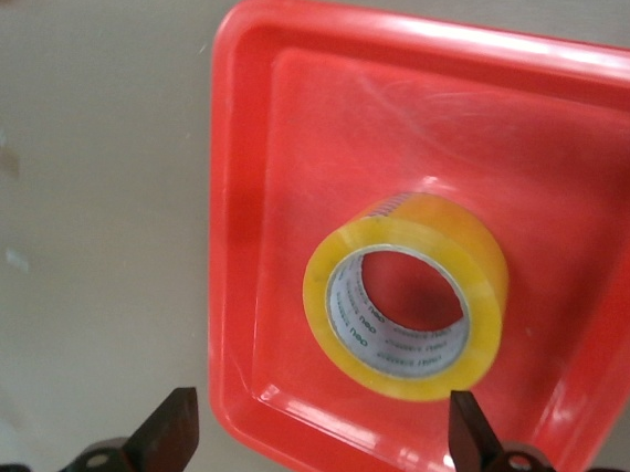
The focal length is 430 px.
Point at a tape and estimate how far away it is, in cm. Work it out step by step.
Location: (406, 362)
Edges: (357, 217), (470, 386)
Span in pixels = sqrt((470 - 357)**2 + (386 - 217)**2) = 203 px
Actual span ~ 11.0 cm
Depth = focal length * actual span / span in pixels = 430 * 11.0 / 203 = 23.3 cm
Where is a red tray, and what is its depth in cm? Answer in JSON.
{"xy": [570, 144], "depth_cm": 21.4}
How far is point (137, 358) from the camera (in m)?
0.426
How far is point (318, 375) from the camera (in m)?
0.339
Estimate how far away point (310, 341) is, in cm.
32.9
